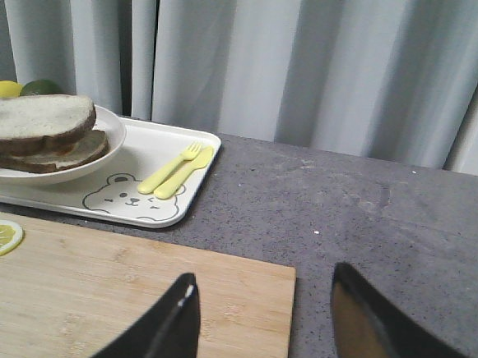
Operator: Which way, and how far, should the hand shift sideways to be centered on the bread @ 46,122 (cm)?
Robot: About 25.2 cm to the left, I think.
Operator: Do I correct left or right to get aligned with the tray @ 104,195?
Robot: Left, judging by the image.
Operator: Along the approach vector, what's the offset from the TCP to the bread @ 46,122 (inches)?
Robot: Around 14.4 in forward.
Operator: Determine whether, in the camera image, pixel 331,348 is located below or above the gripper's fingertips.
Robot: In the camera image, pixel 331,348 is below the gripper's fingertips.
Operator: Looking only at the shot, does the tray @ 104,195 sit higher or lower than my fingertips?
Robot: The tray @ 104,195 is higher in the shot.
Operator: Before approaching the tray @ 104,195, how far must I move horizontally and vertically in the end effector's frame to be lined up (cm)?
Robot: It's 19.9 cm to the left and 11.5 cm down.
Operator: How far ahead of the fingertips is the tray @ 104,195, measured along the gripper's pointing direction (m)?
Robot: The tray @ 104,195 is 0.371 m ahead.
